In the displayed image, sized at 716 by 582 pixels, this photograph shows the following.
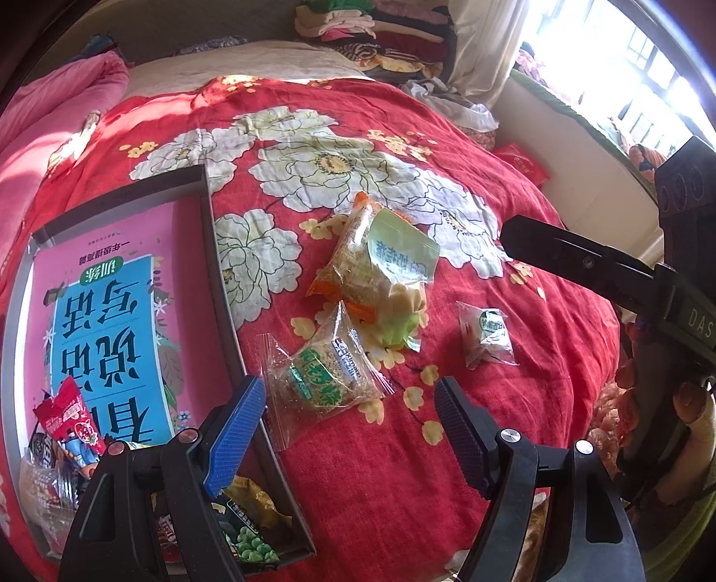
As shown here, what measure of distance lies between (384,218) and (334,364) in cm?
10.1

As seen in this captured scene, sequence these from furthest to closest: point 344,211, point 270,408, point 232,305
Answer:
point 344,211 > point 232,305 > point 270,408

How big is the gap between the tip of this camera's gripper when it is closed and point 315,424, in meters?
0.040

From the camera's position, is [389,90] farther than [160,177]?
Yes

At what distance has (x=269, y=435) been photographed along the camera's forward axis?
0.449 feet

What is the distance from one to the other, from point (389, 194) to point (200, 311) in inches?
7.77

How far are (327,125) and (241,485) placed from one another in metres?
0.406

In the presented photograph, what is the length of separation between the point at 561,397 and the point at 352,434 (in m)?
0.180

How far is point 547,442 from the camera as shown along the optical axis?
166mm

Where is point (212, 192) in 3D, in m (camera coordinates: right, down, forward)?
(-0.139, -0.114, 0.234)

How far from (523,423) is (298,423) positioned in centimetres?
16.5

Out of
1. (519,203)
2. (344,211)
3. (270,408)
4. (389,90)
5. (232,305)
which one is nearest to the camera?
(270,408)

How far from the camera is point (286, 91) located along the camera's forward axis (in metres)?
0.394

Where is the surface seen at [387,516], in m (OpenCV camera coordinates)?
(0.021, 0.125, 0.130)

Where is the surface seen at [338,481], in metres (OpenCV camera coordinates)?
(-0.008, 0.102, 0.138)

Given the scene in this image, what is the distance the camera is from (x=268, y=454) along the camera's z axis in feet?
0.382

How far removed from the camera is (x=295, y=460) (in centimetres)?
14.1

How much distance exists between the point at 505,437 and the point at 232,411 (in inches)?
3.62

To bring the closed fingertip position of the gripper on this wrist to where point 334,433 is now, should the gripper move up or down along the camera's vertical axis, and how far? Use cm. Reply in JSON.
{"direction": "down", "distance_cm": 4.0}

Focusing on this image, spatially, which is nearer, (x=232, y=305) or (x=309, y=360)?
(x=309, y=360)

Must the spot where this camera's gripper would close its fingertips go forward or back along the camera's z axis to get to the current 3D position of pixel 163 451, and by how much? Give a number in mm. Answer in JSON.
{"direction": "back", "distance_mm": 69}

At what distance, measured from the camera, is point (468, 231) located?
0.262 m

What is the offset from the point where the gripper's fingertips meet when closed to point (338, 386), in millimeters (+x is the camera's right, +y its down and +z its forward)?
(-7, 8, 14)

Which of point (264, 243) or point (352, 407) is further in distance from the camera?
point (264, 243)

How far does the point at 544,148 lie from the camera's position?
1071mm

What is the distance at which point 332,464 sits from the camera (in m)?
0.143

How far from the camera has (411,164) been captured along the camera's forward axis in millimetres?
286
